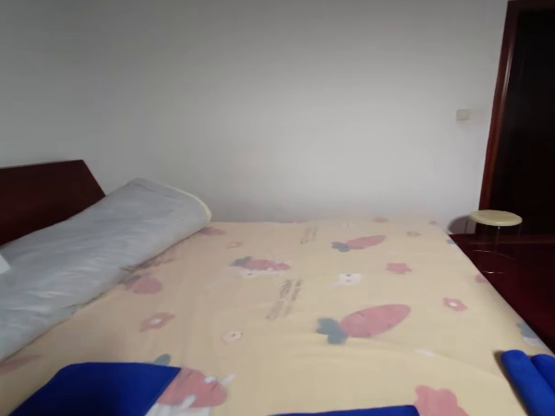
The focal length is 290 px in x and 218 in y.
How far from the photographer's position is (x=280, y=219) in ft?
5.897

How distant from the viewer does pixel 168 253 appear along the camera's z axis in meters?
1.595

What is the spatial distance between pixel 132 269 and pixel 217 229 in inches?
21.35

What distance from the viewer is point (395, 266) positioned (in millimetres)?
1070

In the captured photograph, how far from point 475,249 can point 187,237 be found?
6.855ft

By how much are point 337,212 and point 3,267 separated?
142.2cm

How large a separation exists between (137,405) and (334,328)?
1.577 ft

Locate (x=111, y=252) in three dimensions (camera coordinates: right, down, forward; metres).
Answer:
(-0.623, 0.232, 1.275)

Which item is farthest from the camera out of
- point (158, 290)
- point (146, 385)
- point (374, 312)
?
point (158, 290)

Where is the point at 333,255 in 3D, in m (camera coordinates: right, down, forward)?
(0.254, 0.281, 1.250)

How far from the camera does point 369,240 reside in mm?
1354

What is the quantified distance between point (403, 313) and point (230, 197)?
1.455 m

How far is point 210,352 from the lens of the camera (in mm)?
808

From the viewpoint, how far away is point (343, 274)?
1.076 meters

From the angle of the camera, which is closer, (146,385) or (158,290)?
(146,385)

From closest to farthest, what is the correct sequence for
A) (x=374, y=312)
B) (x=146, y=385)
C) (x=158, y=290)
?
(x=146, y=385)
(x=374, y=312)
(x=158, y=290)

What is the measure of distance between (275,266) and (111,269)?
60.6 cm

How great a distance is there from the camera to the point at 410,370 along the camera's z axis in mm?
602

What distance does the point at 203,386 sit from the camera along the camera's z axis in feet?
2.298

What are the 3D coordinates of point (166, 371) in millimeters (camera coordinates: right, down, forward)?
(-260, 533, 776)

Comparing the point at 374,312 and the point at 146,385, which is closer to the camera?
the point at 146,385

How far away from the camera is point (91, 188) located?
1.864 m
